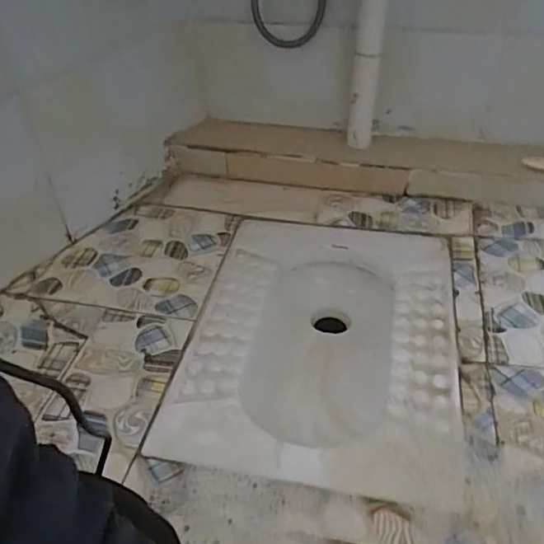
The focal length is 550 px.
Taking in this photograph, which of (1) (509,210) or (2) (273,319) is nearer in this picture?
(2) (273,319)

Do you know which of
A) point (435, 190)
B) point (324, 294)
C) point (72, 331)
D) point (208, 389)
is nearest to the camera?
point (208, 389)

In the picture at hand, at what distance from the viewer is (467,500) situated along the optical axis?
0.640 metres

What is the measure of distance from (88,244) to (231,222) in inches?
11.19

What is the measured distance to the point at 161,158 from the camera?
121.5 centimetres

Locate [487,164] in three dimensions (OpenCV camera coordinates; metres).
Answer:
(0.438, -0.218, 1.113)

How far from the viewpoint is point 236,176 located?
117.8 centimetres

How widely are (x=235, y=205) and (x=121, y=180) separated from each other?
0.759 ft

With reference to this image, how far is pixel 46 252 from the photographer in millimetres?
960

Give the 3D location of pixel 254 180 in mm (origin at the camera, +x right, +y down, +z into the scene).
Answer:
(-38, -198, 1183)

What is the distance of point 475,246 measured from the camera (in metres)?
1.037

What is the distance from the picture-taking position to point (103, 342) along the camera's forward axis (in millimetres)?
838

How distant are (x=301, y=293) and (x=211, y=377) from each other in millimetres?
325

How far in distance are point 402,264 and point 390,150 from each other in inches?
12.88

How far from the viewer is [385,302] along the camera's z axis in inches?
40.23

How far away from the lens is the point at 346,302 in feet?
3.450

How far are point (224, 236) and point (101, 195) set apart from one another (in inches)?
10.21

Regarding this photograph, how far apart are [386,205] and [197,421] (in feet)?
2.065

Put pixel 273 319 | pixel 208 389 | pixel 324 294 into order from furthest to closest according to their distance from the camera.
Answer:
pixel 324 294, pixel 273 319, pixel 208 389

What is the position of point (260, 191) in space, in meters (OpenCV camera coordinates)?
(-0.026, -0.172, 1.176)

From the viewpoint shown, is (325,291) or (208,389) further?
(325,291)

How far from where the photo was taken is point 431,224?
1.099 meters

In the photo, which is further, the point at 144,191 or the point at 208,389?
the point at 144,191
